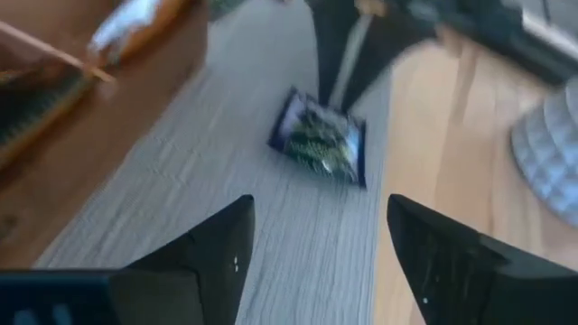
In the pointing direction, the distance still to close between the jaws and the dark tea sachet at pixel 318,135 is 9.8 centimetres.
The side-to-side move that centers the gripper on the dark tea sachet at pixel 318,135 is 1.0 centimetres right.
